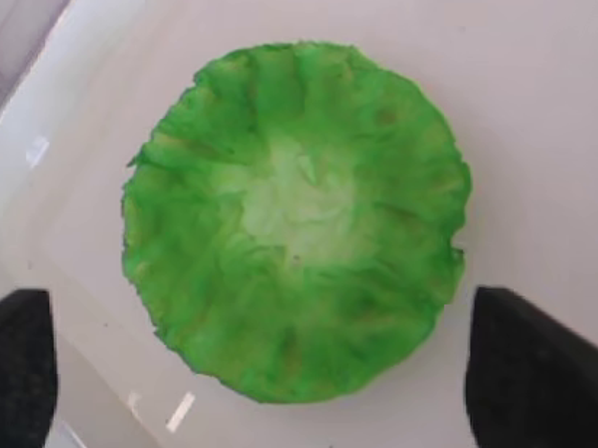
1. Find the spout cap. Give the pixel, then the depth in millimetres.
This photo doesn't show any spout cap.
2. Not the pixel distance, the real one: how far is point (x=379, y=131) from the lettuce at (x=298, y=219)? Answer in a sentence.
The distance is about 39 millimeters.
